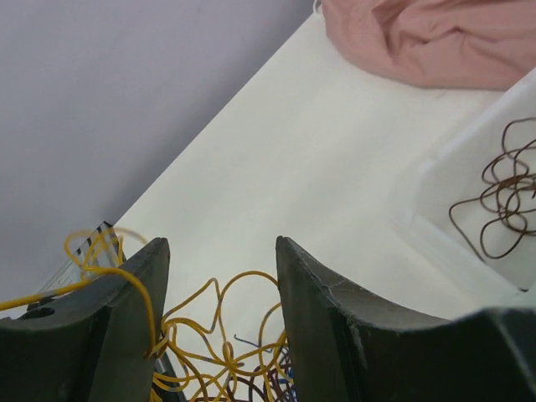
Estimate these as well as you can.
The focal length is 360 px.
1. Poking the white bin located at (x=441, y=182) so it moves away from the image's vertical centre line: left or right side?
left
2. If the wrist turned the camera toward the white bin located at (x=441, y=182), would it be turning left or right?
right
